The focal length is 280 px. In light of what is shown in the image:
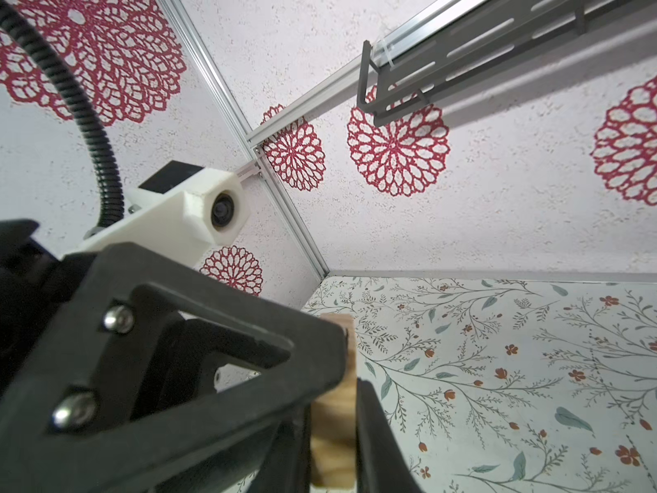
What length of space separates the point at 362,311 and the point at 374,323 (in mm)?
56

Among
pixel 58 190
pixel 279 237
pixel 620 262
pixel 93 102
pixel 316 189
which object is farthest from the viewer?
pixel 279 237

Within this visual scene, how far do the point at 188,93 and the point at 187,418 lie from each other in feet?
2.432

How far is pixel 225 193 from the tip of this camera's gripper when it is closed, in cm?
10.9

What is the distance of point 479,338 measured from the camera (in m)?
0.432

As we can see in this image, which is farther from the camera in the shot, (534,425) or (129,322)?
(534,425)

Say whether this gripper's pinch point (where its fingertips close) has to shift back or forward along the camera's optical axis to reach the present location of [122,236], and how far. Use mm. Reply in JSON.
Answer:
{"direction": "forward", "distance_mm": 27}

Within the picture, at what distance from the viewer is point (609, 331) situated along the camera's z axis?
350 millimetres

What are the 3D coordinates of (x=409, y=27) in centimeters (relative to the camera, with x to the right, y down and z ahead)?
(11.6, -29.3, 38.4)

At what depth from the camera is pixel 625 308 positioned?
36.0 cm

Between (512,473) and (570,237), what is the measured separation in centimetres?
34.7

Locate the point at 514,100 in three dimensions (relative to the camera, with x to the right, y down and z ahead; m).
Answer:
(0.266, -0.195, 0.384)

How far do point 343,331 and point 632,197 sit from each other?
1.688ft

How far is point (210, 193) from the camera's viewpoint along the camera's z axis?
0.459ft

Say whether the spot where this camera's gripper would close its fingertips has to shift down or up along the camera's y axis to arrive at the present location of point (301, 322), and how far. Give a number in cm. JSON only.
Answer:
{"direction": "up", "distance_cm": 2.7}

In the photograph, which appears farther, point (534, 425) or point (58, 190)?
point (58, 190)

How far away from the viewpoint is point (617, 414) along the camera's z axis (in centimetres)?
28.8

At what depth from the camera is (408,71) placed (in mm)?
391

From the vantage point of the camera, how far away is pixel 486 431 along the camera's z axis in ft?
1.096

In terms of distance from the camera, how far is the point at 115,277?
0.082 meters

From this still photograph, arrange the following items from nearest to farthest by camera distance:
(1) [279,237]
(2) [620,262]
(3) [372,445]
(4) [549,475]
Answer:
(3) [372,445], (4) [549,475], (2) [620,262], (1) [279,237]

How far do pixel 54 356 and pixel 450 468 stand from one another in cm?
39.5

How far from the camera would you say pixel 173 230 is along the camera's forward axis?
0.458 feet

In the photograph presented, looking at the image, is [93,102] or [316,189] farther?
[316,189]

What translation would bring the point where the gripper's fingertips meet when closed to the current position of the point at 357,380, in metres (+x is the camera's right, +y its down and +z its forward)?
(0.009, -0.007, -0.005)

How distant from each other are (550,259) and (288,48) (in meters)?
0.606

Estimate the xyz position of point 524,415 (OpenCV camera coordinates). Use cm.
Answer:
(23.4, 18.7, 32.7)
